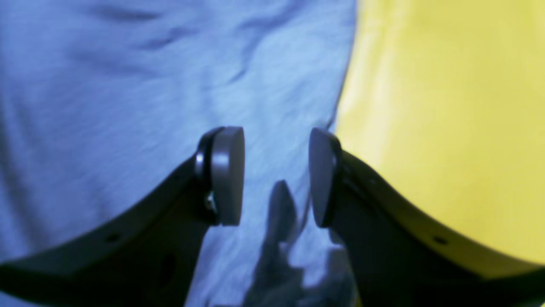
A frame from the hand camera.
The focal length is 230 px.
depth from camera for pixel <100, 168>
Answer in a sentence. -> Seen from the camera, pixel <100, 168> lies at a depth of 22.9 cm.
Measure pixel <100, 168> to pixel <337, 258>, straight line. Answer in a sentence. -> Pixel <337, 258> lies at a distance from pixel <100, 168> of about 23.8 cm.
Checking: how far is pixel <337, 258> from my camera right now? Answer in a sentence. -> The distance from the camera to pixel <337, 258> comes out to 19.5 cm.
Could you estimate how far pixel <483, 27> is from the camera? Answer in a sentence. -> The image puts pixel <483, 27> at a depth of 25.2 cm.
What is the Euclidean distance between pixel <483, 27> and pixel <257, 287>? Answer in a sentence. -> The segment joining pixel <483, 27> and pixel <257, 287> has a length of 35.5 cm.
